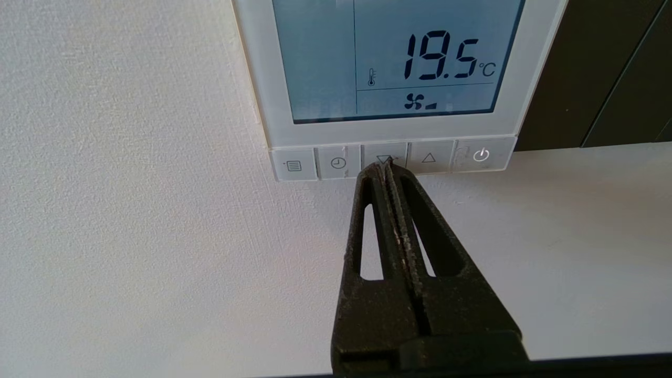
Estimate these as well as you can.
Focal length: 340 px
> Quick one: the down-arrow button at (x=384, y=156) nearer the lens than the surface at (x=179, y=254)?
yes
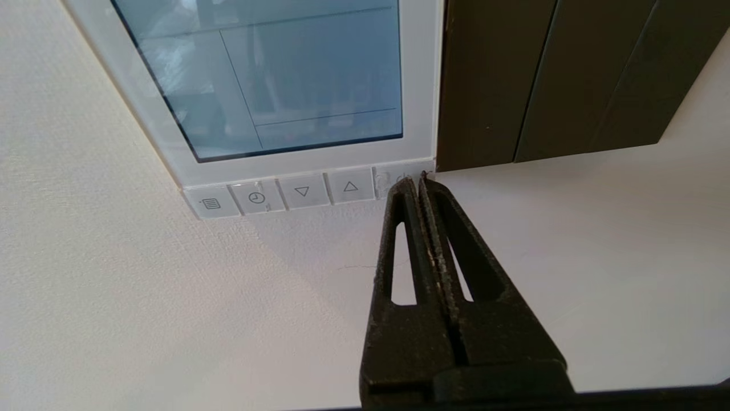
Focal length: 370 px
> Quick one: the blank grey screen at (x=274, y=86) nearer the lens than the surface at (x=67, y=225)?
yes
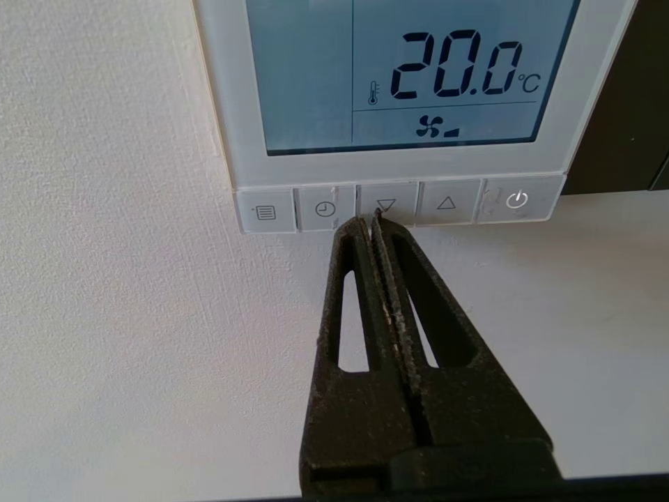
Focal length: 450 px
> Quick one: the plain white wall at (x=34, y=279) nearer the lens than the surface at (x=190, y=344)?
yes
